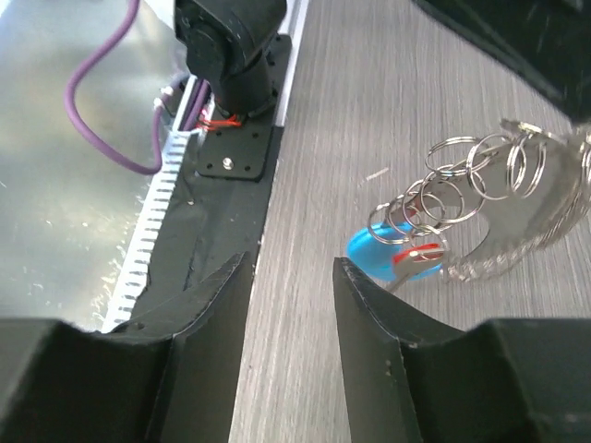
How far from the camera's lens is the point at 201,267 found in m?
0.328

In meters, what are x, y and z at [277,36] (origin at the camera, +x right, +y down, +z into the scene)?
(-0.023, -0.221, 0.431)

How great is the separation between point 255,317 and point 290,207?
0.105 metres

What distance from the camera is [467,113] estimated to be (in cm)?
35.8

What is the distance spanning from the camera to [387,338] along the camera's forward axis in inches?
2.58

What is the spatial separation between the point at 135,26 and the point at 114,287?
0.362 m

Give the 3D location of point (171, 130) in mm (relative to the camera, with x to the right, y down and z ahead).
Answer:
(-140, -101, 400)

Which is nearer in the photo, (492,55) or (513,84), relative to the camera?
(492,55)

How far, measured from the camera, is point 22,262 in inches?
13.97

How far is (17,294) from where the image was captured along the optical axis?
34.1cm

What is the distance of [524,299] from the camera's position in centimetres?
28.1

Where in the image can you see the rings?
[462, 194]

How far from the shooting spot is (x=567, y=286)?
0.281 metres

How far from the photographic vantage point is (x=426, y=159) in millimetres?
340

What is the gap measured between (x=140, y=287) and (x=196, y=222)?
0.252 ft

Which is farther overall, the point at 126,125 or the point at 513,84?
the point at 126,125

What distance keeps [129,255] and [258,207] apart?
13.1cm
